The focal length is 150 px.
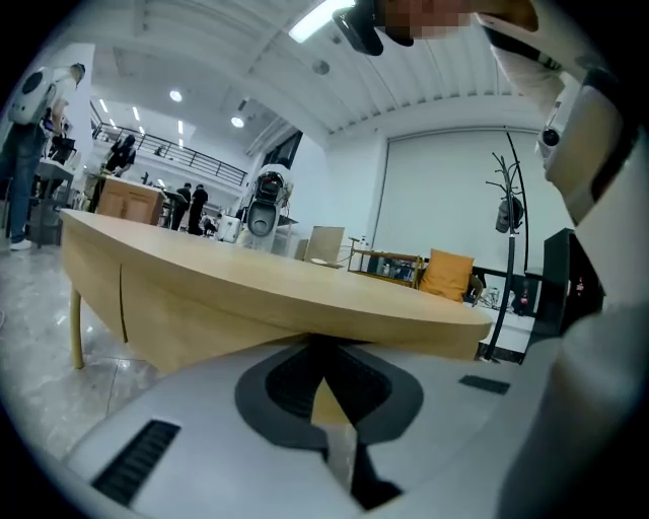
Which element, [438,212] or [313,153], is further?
[313,153]

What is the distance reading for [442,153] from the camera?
4.895 feet

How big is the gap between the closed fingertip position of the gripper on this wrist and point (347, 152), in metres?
2.919

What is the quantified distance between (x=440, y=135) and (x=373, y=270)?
2.222 m

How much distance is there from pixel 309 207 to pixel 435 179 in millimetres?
2017

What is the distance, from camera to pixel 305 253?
2528mm

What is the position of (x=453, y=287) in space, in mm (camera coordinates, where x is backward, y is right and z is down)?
(-1045, 1092, 240)

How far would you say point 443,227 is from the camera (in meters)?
1.475

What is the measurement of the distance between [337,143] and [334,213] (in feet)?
4.937

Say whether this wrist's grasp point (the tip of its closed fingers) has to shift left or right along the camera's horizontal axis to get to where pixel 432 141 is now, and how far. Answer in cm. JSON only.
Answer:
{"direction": "right", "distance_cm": 154.1}

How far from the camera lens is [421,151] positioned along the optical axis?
168.5 centimetres

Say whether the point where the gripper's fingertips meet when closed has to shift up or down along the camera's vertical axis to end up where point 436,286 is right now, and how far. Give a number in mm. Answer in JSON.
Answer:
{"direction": "down", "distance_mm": 179}

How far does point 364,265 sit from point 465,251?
119.9 centimetres

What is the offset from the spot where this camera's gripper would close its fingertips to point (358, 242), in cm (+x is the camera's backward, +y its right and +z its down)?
(-169.0, 41.5, -24.6)

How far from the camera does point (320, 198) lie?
2555mm

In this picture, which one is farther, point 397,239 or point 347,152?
point 347,152

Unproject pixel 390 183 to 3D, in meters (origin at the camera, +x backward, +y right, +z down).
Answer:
(-1.959, 0.967, -1.070)

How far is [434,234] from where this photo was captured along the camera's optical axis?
60.54 inches

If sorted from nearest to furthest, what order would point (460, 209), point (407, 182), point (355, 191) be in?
point (460, 209) < point (407, 182) < point (355, 191)

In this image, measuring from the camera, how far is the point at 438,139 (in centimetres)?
152.1

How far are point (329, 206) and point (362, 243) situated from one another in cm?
112.4

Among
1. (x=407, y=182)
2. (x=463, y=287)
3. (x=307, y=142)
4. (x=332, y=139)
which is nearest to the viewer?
(x=463, y=287)

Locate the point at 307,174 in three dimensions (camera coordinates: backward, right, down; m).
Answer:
(-2.929, -0.315, -1.737)

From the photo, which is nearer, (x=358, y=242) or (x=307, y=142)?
(x=358, y=242)

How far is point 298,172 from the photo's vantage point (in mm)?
3154

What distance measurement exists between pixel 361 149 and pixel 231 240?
254.7 centimetres

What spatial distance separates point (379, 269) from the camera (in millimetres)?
2090
